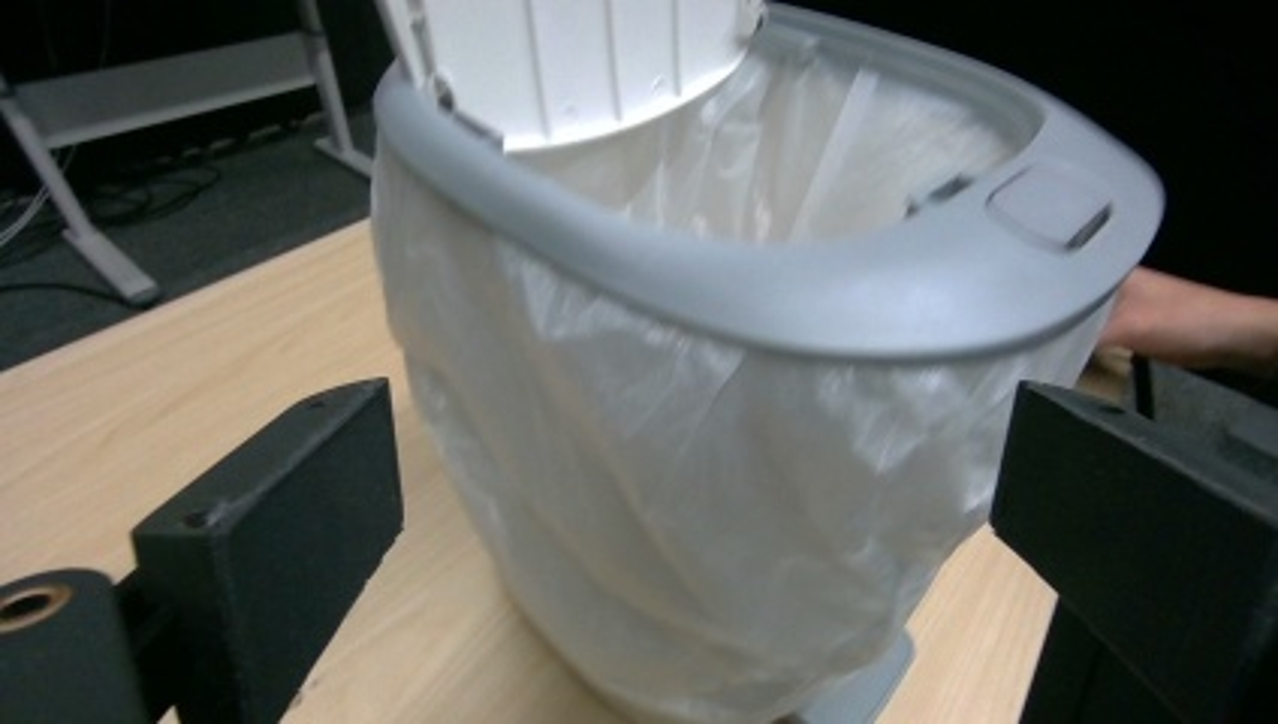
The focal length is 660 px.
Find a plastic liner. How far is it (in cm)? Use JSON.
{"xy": [724, 490], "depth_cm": 13.2}
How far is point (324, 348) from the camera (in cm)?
47.0
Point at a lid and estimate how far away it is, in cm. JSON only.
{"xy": [556, 70], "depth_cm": 21.8}
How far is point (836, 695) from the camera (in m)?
0.277
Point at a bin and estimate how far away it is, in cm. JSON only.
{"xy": [730, 303], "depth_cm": 12.3}
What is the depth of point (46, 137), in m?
1.685
